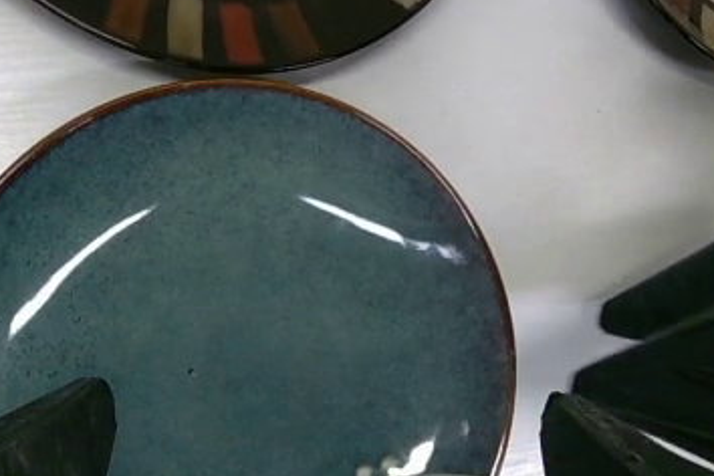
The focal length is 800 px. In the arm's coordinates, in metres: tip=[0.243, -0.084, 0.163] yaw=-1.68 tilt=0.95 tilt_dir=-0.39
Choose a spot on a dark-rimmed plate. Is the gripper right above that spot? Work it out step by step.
Dark-rimmed plate: at (317, 19)
Where the gripper would land: (189, 365)
Offset right in the image ≈ 0.042 m
Offset up in the image ≈ 0.125 m
Image right, in the arm's axes = (cos(yaw), sin(yaw)) = (cos(-1.68), sin(-1.68)) = (-0.109, -0.994)
Image up, in the arm's axes = (-sin(yaw), cos(yaw)) = (0.994, -0.109)
Move = offset right · image right + offset up · image up = 0.042 · (-0.109, -0.994) + 0.125 · (0.994, -0.109) = (0.120, -0.055) m
Goal = tip + move = (0.243, -0.084) + (0.120, -0.055) = (0.363, -0.139) m
Length of the move = √(0.120² + (-0.055)²) = 0.132 m
Lined up (within 0.02 m)? 0.132 ≥ 0.02, so no
